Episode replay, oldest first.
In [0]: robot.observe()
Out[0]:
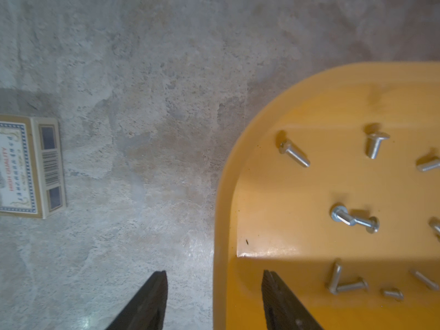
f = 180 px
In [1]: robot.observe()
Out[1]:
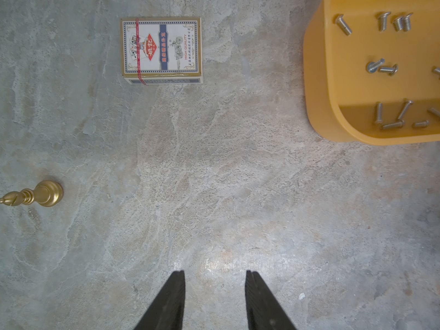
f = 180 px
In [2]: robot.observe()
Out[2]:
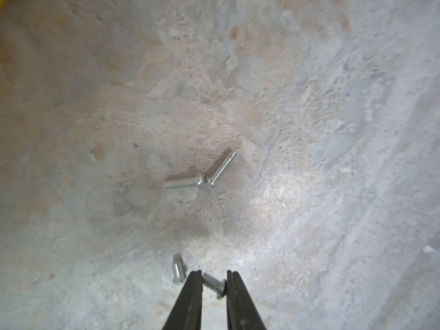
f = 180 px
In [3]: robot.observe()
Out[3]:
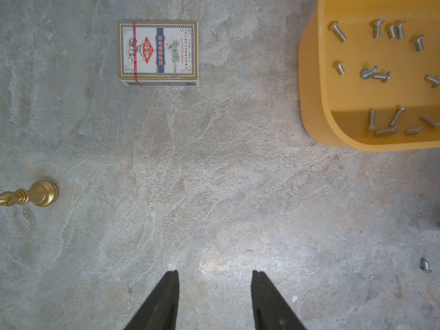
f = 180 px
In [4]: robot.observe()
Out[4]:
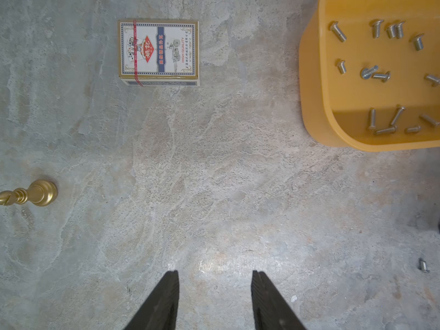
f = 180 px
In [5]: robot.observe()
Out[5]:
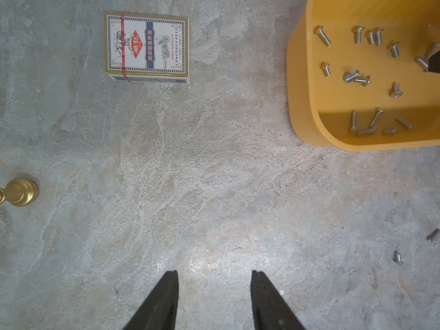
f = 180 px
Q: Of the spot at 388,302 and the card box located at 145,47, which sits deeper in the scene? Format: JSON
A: {"result": "spot at 388,302"}
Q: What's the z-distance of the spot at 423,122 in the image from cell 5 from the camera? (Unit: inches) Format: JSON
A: {"result_in": 10.0}
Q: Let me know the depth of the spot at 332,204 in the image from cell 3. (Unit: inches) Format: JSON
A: {"result_in": 9.1}
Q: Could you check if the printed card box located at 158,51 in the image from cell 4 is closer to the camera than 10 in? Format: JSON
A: {"result": true}
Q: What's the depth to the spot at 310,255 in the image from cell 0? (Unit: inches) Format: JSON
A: {"result_in": 5.5}
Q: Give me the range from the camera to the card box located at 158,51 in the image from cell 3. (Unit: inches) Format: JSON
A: {"result_in": 8.0}
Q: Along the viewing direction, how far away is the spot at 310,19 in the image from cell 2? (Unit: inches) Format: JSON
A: {"result_in": 3.5}
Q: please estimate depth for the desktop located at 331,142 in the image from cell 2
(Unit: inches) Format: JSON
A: {"result_in": 3.9}
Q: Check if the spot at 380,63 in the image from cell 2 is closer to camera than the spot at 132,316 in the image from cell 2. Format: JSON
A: {"result": true}
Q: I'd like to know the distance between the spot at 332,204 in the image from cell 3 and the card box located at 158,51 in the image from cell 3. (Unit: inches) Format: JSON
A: {"result_in": 10.4}
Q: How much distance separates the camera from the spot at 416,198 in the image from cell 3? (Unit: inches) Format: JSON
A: {"result_in": 9.2}
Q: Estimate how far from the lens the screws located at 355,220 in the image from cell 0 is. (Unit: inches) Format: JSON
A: {"result_in": 5.3}
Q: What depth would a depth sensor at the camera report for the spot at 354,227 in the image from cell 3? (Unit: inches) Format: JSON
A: {"result_in": 9.1}
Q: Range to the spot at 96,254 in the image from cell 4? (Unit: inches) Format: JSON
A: {"result_in": 8.6}
